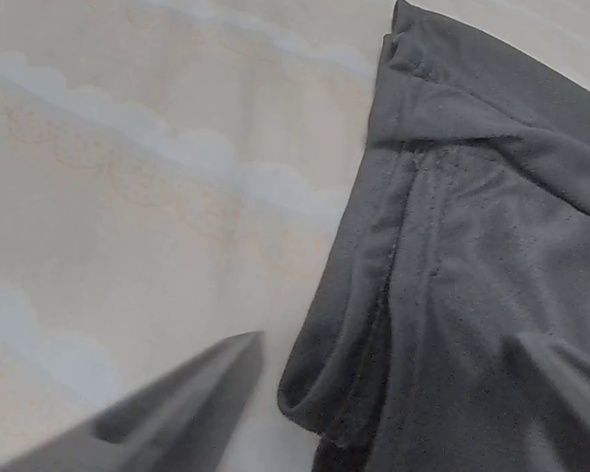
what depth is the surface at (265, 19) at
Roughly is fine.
Roughly 16 cm from the viewpoint.
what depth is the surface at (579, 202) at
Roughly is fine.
Roughly 13 cm from the viewpoint.
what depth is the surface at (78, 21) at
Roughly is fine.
Roughly 15 cm from the viewpoint.
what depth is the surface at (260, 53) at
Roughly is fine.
Roughly 15 cm from the viewpoint.
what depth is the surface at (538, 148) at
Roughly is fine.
Roughly 13 cm from the viewpoint.
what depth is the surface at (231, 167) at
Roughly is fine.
Roughly 12 cm from the viewpoint.
